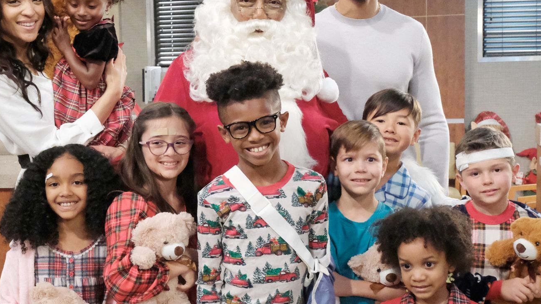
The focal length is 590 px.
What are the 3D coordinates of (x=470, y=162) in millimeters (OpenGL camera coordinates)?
(675, -36, -1994)

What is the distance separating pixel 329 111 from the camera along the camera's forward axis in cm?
231

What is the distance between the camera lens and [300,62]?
2.20 m

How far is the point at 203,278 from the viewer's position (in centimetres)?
175

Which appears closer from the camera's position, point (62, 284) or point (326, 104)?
point (62, 284)

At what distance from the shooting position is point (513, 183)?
19.5ft

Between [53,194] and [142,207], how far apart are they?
0.29 m

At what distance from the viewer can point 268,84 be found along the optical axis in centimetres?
175

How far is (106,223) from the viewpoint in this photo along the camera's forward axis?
189cm

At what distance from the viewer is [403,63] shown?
8.92 feet

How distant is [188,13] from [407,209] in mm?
6159

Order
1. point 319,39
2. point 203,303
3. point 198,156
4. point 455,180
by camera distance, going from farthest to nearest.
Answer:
1. point 455,180
2. point 319,39
3. point 198,156
4. point 203,303

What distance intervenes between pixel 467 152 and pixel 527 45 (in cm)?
560

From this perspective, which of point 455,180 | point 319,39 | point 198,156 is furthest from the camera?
point 455,180

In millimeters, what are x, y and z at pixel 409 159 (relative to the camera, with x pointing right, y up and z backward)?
(566, -29, -2408)

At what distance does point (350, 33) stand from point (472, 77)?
460 centimetres

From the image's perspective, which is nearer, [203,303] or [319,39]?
[203,303]

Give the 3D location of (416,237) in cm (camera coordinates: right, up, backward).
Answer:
(42, -24, -170)

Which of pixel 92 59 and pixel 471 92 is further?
pixel 471 92

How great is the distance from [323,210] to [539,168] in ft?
10.8

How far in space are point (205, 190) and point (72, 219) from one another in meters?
0.51

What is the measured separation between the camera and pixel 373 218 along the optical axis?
196 cm

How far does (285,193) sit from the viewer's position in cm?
176
